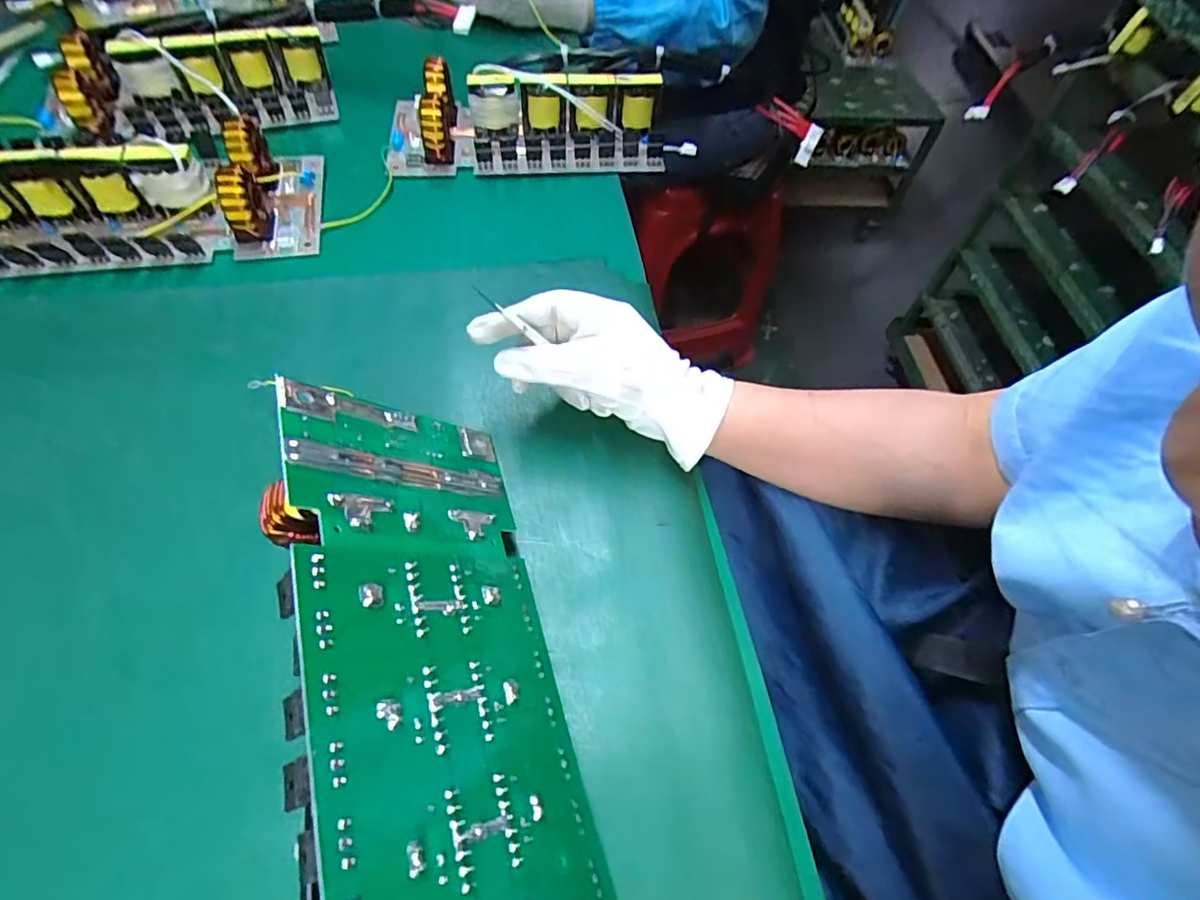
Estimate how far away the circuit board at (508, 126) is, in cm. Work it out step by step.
Opposite edges: (393, 121), (654, 118)
Actual size ~ 25.4 cm
Size in pixels = sqrt((654 - 393)**2 + (121 - 118)**2) = 261 px
Focal length ~ 590 px
Distance from the camera = focal length * actual size / size in pixels = 590 * 25.4 / 261 = 57.4 cm
